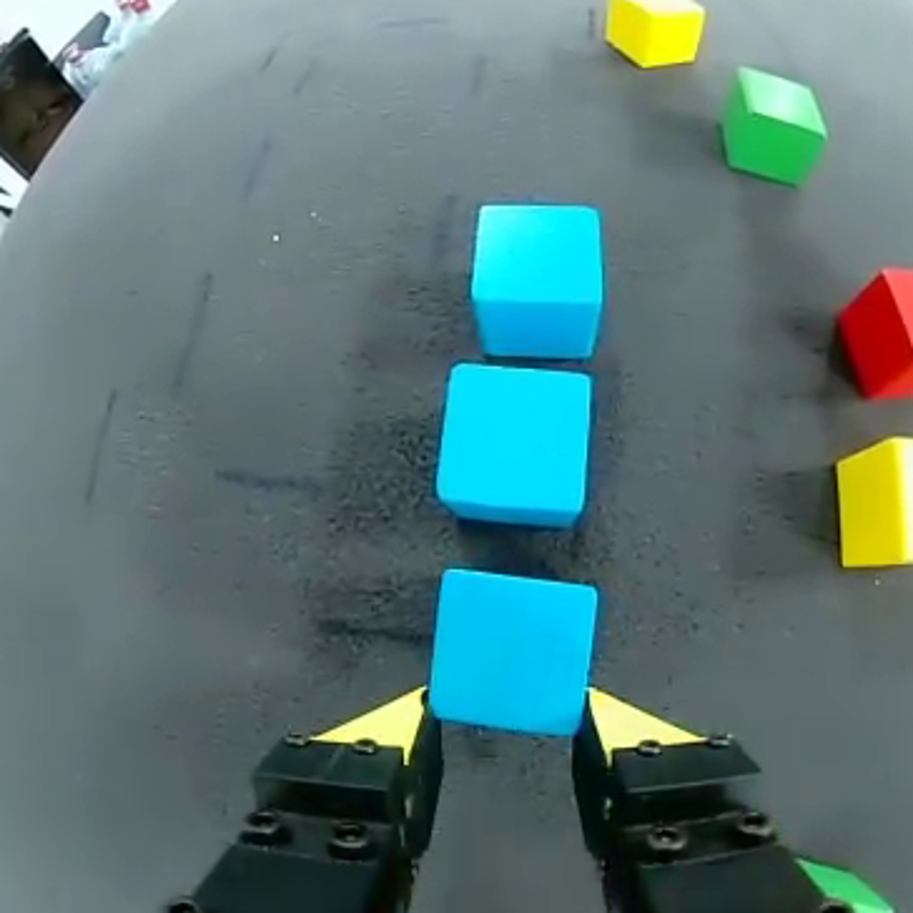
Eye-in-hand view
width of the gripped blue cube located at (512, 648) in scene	0.029 meters.
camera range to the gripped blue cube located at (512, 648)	0.095 meters.
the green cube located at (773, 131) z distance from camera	0.129 meters.
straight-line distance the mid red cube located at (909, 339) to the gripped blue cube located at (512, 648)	0.130 meters.
